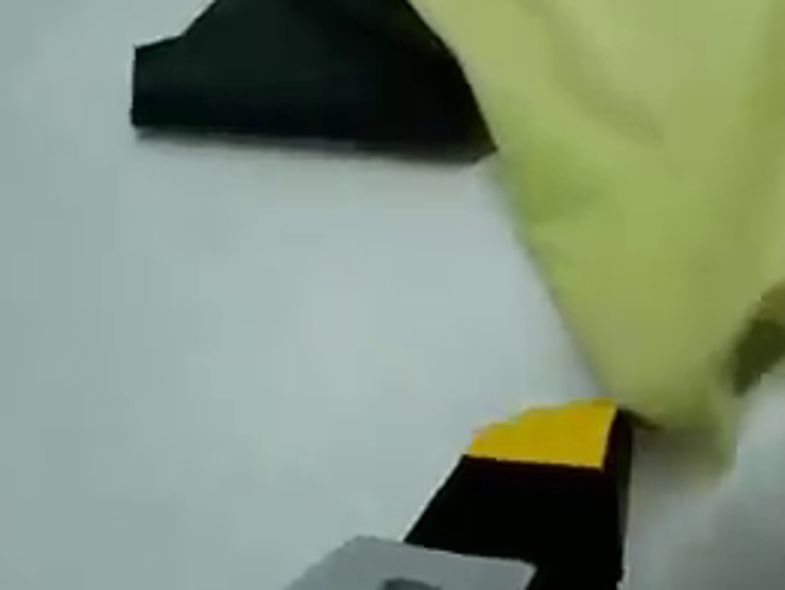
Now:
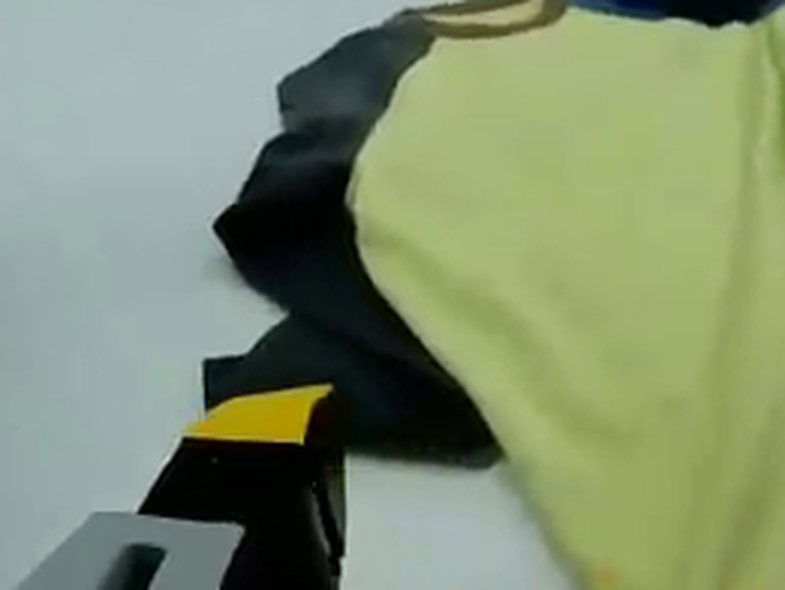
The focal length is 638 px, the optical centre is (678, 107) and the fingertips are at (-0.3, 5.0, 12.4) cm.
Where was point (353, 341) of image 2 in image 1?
[320, 6]
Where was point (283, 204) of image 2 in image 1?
out of view
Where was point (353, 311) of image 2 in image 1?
out of view
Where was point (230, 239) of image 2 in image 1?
out of view
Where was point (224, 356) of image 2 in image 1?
[161, 40]
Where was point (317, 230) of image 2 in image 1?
out of view
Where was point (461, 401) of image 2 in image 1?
[444, 63]
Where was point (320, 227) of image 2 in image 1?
out of view
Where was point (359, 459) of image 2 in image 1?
[310, 153]
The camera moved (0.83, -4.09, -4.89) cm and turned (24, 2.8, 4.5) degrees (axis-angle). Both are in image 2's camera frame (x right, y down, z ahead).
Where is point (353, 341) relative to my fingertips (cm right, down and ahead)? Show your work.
Same point in image 1: (320, 6)
Lens distortion: too large to triangulate
Depth by eye: about 20.2 cm
Right of the camera: about -12.0 cm
Down from the camera: about 8.6 cm
From the fingertips = (right, down, depth) - fingertips = (-12.0, 8.6, 20.2) - (-0.3, 5.0, 12.4) = (-11.7, 3.6, 7.8) cm
Between the fingers? no
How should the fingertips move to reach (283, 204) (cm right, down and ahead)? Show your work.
Same point in image 1: out of view, so can't triangulate
Depth by eye: about 23.4 cm
Right of the camera: about -17.0 cm
Down from the camera: about 4.2 cm
From the fingertips = (right, down, depth) - fingertips = (-17.0, 4.2, 23.4) - (-0.3, 5.0, 12.4) = (-16.7, -0.8, 11.0) cm
Between the fingers? no
